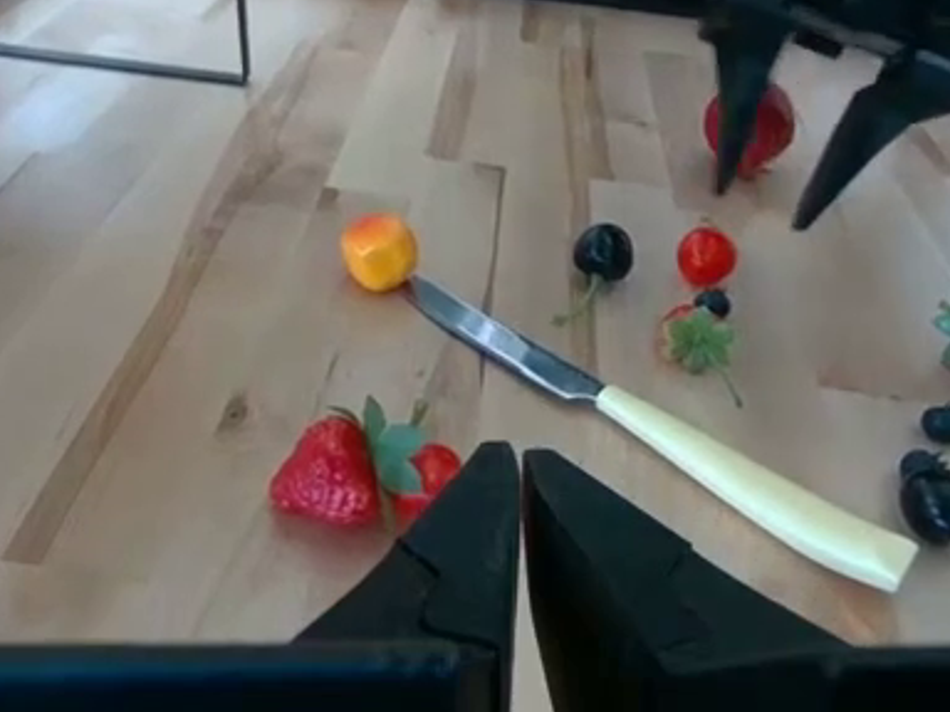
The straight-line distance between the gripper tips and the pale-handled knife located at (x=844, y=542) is 17.8 centimetres.
